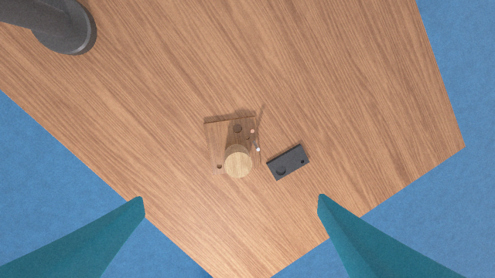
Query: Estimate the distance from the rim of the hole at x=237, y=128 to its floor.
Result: about 8mm
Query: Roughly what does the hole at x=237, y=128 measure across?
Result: about 19mm
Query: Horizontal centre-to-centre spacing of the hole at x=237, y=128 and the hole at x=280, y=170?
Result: about 139mm
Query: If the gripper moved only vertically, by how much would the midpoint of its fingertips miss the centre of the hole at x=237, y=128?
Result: about 38mm
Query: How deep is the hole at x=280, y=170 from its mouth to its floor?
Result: about 5mm
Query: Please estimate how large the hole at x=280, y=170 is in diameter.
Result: about 24mm
